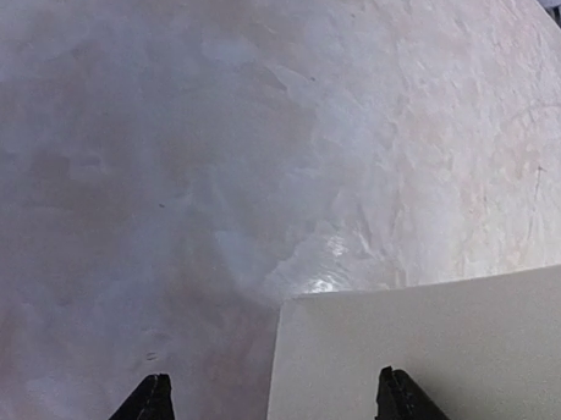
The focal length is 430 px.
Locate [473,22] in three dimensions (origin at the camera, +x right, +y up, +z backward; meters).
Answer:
(0.149, 0.141, -0.287)

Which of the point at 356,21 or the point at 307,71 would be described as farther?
the point at 356,21

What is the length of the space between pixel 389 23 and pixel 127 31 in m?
0.15

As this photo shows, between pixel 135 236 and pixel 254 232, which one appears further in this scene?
pixel 254 232

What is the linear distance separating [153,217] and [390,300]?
0.276 feet

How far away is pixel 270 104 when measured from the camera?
181 mm

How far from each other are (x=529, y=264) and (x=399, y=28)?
0.573ft

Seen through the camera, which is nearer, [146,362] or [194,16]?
[146,362]

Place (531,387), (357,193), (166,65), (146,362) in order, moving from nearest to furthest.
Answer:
(531,387), (146,362), (166,65), (357,193)

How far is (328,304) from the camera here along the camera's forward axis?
14.2cm

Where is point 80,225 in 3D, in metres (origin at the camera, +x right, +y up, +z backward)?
(-0.067, -0.006, -0.134)

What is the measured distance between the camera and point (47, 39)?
5.46 inches

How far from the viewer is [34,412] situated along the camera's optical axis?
0.373 ft

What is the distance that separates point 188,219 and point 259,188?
32mm

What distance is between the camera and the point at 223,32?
0.18m

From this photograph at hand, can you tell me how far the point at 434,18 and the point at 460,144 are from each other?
0.303ft

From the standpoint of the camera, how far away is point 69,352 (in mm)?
124

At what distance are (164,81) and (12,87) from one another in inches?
2.33

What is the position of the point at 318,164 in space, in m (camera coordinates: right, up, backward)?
(0.016, 0.020, -0.186)

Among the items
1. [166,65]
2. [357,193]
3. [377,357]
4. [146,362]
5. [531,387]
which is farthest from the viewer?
[357,193]

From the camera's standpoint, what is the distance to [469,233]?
227 mm

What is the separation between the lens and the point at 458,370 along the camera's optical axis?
0.09m

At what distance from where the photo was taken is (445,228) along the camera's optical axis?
0.22 meters
